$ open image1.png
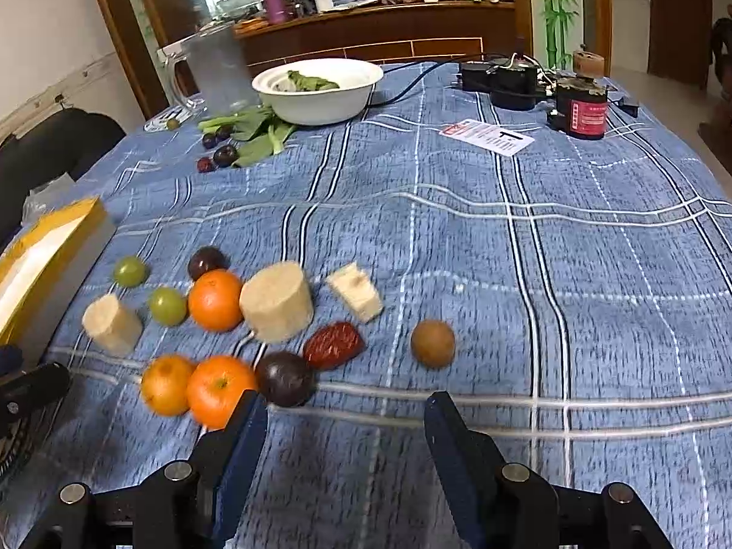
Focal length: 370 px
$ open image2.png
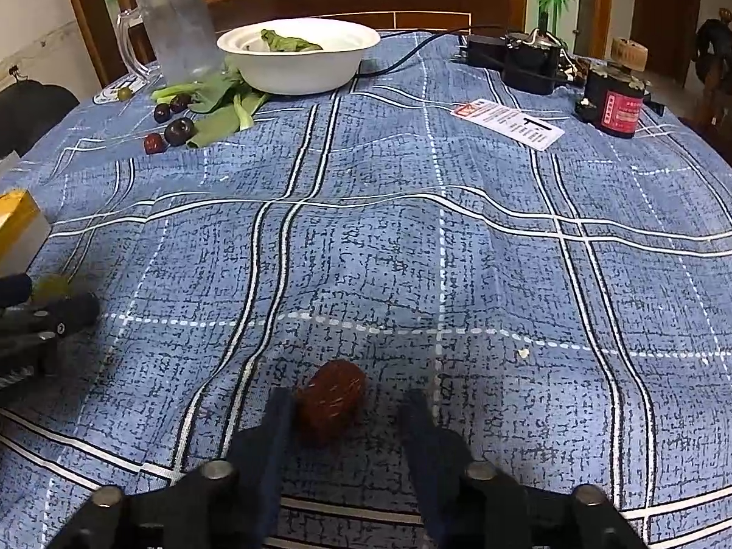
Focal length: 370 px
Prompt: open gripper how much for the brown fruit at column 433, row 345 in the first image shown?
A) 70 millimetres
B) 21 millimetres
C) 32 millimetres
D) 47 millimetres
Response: B)

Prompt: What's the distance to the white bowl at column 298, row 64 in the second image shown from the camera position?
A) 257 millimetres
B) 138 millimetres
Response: A)

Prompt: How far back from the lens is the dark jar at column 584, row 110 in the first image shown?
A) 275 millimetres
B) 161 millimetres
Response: A)

